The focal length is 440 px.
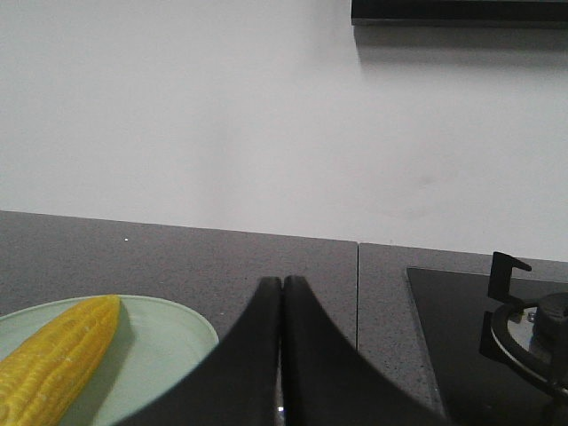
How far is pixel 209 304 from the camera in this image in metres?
0.451

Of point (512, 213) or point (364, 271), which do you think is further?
point (512, 213)

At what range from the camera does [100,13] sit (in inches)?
25.57

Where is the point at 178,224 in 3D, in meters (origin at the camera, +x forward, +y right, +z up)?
(0.714, -0.170, -0.043)

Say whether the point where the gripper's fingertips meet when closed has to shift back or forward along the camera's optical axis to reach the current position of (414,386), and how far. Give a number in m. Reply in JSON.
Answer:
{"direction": "forward", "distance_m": 0.216}

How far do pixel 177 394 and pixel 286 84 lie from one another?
601mm

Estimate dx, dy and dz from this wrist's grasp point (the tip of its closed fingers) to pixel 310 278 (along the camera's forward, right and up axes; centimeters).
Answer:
(40.9, 3.2, -6.6)

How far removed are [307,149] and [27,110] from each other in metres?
0.455

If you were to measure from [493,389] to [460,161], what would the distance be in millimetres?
362

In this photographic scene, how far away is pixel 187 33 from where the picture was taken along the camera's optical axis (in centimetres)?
63.7

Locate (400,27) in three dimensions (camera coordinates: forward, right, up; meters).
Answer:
(0.587, 0.155, 0.227)

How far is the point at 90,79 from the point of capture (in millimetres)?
679

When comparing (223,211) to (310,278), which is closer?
(310,278)

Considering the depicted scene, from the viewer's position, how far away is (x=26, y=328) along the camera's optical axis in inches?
14.12

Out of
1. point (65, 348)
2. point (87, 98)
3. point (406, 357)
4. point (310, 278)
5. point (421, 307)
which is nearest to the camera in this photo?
point (65, 348)

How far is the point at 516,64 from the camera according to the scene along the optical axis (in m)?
0.578

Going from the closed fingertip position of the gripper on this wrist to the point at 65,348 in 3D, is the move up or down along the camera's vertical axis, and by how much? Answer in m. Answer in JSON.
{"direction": "down", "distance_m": 0.064}

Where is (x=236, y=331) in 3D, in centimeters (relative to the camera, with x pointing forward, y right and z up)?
(8.6, -0.9, -2.6)

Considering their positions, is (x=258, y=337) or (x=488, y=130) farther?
(x=488, y=130)

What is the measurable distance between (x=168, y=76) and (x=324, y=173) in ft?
0.900

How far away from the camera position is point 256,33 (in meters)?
0.621

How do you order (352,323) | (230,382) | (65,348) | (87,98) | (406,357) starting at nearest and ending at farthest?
1. (230,382)
2. (65,348)
3. (406,357)
4. (352,323)
5. (87,98)

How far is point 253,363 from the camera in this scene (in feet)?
0.246

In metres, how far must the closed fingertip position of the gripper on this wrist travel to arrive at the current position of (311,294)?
0.018

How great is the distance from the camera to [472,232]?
25.29 inches

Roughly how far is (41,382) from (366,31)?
53.9cm

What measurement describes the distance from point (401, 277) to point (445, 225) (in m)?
0.149
